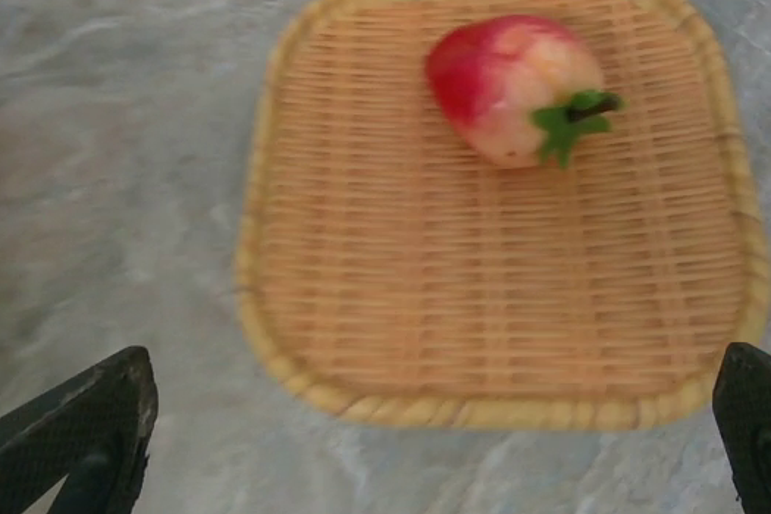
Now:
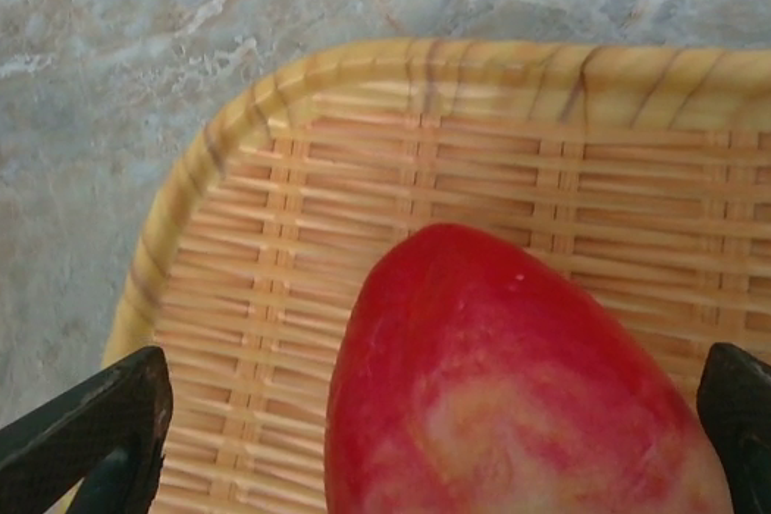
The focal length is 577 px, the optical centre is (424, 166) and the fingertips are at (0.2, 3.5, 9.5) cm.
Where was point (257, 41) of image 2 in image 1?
out of view
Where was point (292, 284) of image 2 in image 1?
[354, 88]
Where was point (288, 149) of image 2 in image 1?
[343, 25]
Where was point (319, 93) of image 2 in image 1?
out of view
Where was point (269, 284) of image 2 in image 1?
[341, 90]
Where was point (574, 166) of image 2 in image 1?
[486, 15]
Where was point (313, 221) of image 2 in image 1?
[360, 58]
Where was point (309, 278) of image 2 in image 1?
[363, 84]
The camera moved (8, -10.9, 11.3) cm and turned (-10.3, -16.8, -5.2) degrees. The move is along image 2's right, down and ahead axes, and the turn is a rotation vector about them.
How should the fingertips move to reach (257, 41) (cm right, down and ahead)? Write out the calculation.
In image 1: out of view, so can't triangulate
Depth by eye ~ 17.8 cm
Right of the camera = (x - centre x) * depth / focal length = (257 - 424) * 17.8 / 577 = -5.2 cm
Down from the camera = (y - centre y) * depth / focal length = (41 - 166) * 17.8 / 577 = -3.9 cm
Offset = (right, down, depth) - fingertips = (-5.2, -3.9, 17.8) - (0.2, 3.5, 9.5) = (-5.4, -7.4, 8.3) cm
Between the fingers? no
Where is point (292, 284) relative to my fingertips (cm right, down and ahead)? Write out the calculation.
In image 1: (354, 88)
Lens distortion: small
Without the rotation = (354, 88) rotated by (10.3, 16.8, 5.2) degrees = (538, -22)
Shift in y = -22 - 284 = -306 px
Pixels from centre = -22 - 166 = -188 px
Depth = (focal length * move down - pixels from centre * move ahead) / shift = (577 * (-10.9) - (-188) * 11.3) / (-306) = (-6289.3 - (-2124.4)) / (-306) = -4164.9 / (-306) = 13.6 cm
Right of the camera = (x - centre x) * depth / focal length = (292 - 424) * 13.6 / 577 = -3.1 cm
Down from the camera = (y - centre y) * depth / focal length = (284 - 166) * 13.6 / 577 = 2.8 cm
Offset = (right, down, depth) - fingertips = (-3.1, 2.8, 13.6) - (0.2, 3.5, 9.5) = (-3.3, -0.7, 4.1) cm
Between the fingers? no
